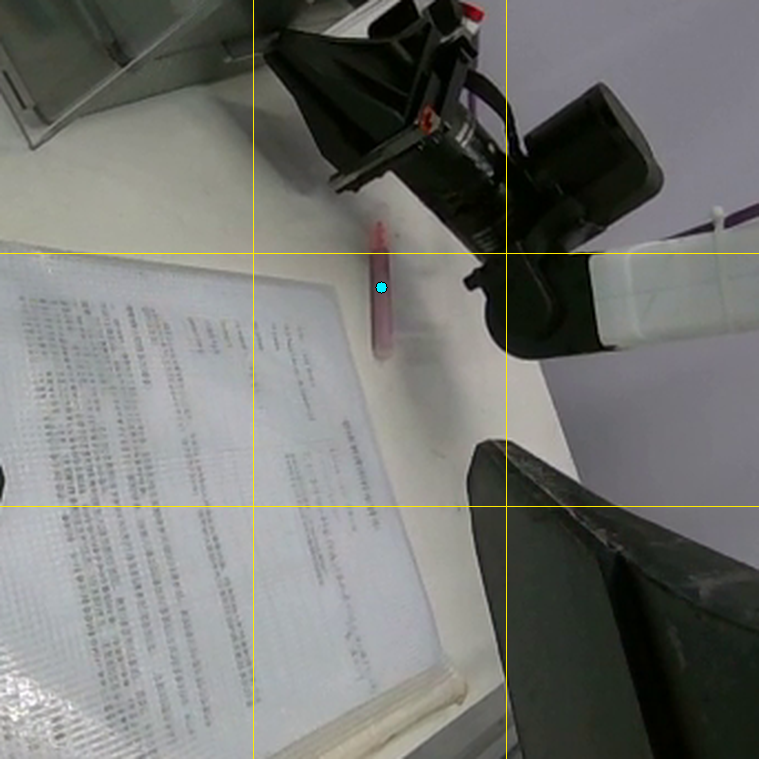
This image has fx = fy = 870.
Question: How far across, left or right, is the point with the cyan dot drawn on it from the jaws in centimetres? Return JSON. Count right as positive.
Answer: {"right_cm": 8.1}

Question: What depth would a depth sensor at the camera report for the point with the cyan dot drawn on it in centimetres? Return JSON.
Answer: {"answer_cm": 55.8}

